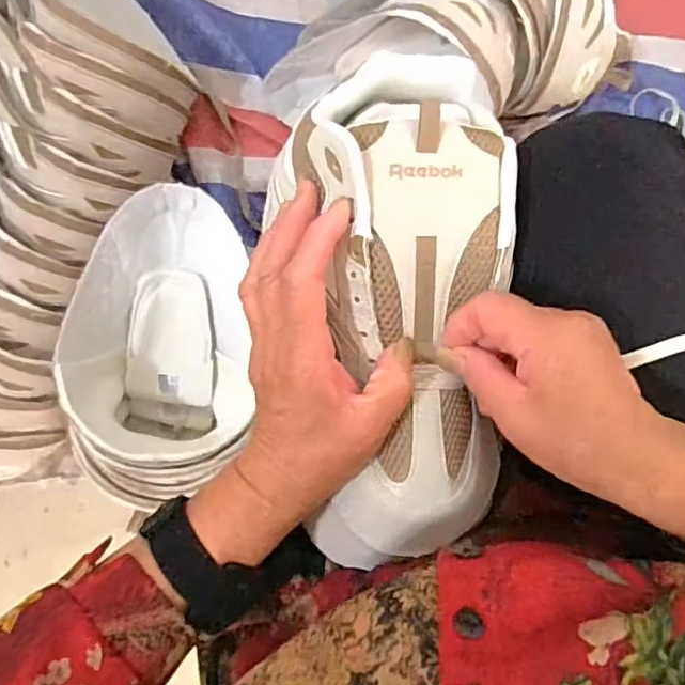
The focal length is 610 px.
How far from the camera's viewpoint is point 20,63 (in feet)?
1.89

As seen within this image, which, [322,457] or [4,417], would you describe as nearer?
[322,457]

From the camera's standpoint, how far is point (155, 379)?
669 mm

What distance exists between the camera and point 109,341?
2.039 ft

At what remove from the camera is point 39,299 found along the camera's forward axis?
1.968ft

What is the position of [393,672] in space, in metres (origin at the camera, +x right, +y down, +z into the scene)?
(0.020, 0.120, 0.228)

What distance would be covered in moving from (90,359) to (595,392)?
484 millimetres

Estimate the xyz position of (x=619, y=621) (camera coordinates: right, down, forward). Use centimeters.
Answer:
(10.2, 10.2, 22.1)

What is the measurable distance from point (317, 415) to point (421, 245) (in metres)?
0.10

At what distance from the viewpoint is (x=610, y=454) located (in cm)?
26.8

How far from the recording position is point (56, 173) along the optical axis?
1.891 feet

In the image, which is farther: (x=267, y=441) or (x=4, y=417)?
(x=4, y=417)

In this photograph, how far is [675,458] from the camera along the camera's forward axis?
10.27 inches

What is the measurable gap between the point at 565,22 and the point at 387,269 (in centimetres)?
38.5

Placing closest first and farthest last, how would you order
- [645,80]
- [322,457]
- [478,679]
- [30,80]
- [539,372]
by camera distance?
[478,679], [539,372], [322,457], [30,80], [645,80]

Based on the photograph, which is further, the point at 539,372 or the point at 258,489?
the point at 258,489

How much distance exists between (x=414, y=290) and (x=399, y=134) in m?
0.08

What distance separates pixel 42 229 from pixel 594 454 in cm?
53.9

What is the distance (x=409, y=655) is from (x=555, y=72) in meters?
0.54

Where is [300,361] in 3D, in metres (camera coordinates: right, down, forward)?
(-0.019, 0.009, 0.302)

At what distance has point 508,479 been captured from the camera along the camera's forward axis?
0.37 meters

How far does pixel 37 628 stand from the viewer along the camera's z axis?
11.59 inches

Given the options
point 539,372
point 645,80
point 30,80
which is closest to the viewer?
point 539,372
